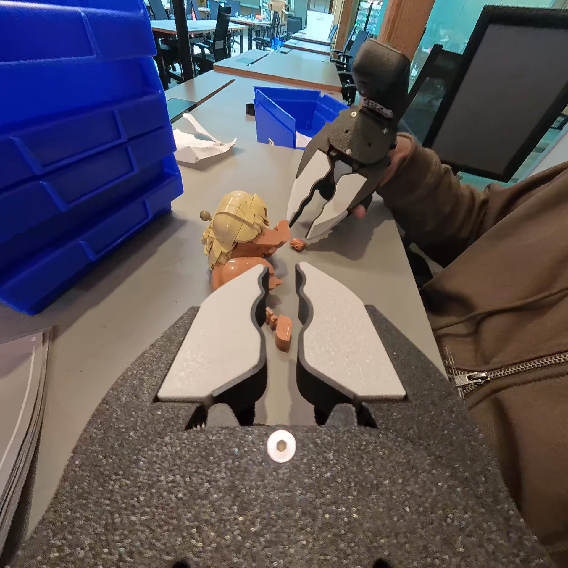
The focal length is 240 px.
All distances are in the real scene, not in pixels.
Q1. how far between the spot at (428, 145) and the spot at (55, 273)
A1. 34.7 inches

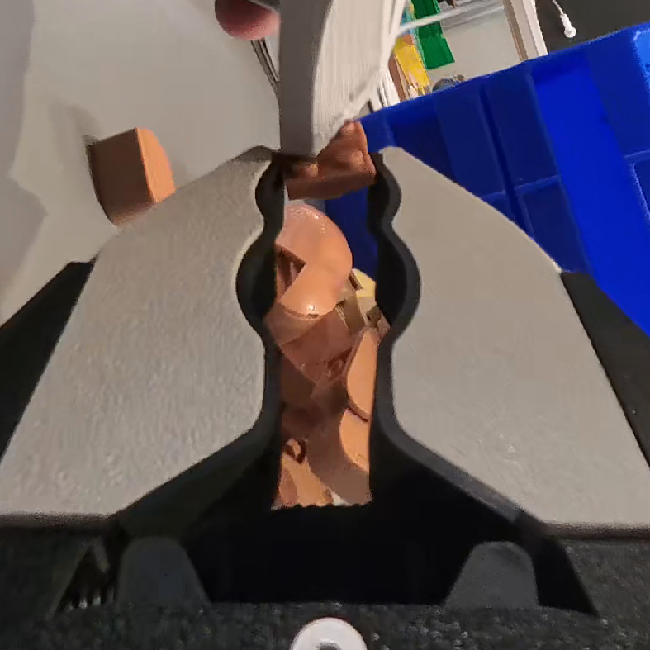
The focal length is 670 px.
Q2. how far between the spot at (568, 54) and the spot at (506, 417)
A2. 11.8 inches

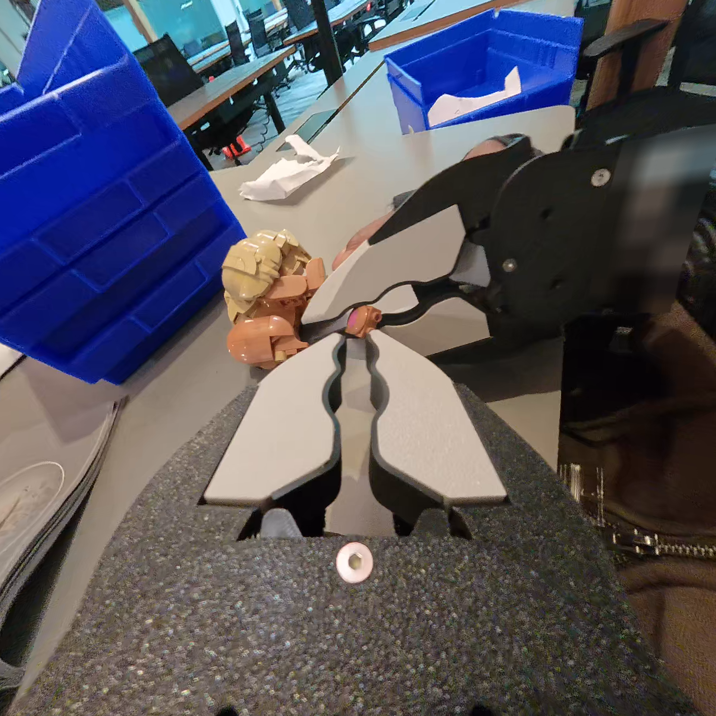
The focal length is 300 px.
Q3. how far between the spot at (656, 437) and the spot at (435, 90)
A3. 30.2 inches

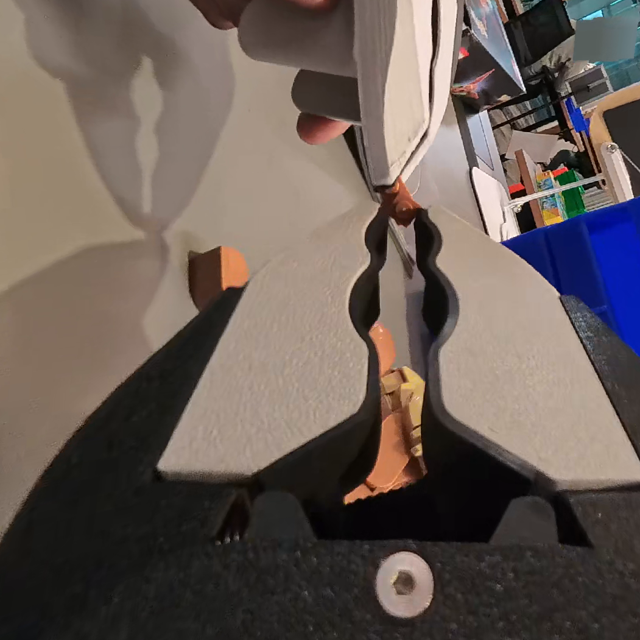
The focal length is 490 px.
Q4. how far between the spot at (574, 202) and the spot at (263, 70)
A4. 80.8 inches

